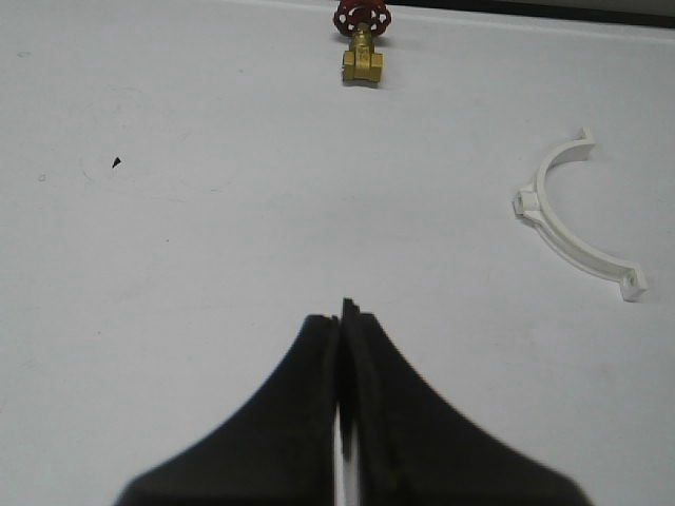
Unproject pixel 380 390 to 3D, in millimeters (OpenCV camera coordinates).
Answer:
(7, 26, 84)

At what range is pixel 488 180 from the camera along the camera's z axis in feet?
1.36

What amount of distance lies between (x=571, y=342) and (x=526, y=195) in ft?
0.36

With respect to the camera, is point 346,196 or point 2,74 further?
point 2,74

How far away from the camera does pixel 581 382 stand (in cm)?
32.9

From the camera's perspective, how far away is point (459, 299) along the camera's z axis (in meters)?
0.35

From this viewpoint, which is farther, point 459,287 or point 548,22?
point 548,22

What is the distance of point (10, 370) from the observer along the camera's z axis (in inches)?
11.83

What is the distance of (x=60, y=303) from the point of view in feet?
1.07

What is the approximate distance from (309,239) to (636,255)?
244mm

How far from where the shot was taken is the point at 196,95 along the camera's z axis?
0.44 meters

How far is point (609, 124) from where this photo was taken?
18.30 inches

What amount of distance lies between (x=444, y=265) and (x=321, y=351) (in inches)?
10.88

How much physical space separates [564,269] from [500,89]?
0.19 m

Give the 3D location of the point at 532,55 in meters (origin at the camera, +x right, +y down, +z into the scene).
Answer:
(0.189, -0.170, 0.510)

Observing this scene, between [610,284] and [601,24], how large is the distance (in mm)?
321

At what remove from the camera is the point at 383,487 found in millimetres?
63

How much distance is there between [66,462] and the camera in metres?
0.28

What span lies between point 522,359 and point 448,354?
48mm

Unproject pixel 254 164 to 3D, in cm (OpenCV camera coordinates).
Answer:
(-6.5, -5.0, 40.2)

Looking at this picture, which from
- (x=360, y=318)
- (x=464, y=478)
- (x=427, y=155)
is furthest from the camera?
(x=427, y=155)

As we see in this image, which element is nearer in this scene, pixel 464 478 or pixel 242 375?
pixel 464 478

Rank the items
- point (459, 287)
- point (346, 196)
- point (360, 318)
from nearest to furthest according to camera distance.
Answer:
point (360, 318) < point (459, 287) < point (346, 196)
